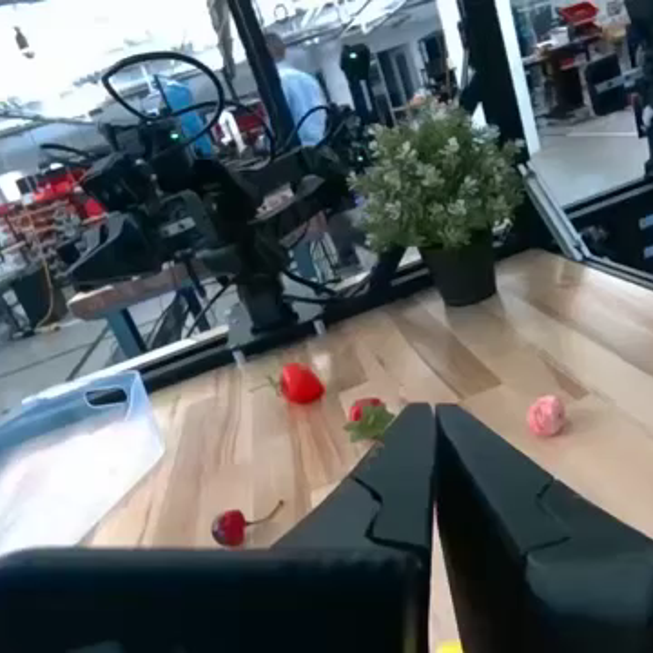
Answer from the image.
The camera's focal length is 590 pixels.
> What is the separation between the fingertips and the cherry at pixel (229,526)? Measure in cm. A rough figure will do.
33
